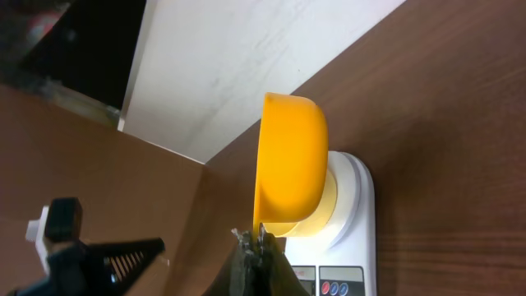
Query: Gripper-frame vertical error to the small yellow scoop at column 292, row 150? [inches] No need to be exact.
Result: Up by 1 in
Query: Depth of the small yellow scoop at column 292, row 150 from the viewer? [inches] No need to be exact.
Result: 4 in
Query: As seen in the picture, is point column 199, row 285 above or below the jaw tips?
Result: Below
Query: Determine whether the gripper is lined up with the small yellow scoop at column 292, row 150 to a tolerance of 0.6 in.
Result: No
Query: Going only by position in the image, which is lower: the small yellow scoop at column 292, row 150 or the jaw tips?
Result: The jaw tips
